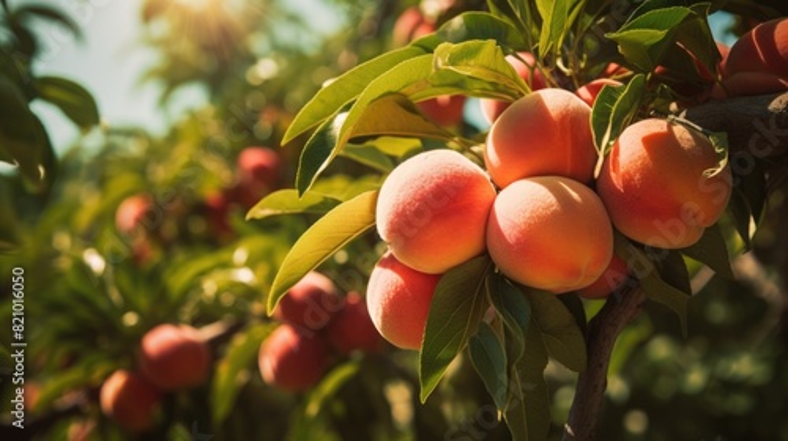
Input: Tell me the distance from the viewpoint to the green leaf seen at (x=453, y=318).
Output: About 28.0 inches.
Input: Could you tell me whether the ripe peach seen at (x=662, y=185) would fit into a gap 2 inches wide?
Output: No.
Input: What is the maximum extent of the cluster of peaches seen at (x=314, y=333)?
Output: About 4.8 inches.
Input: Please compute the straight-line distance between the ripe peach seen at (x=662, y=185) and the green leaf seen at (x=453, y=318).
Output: About 5.6 inches.
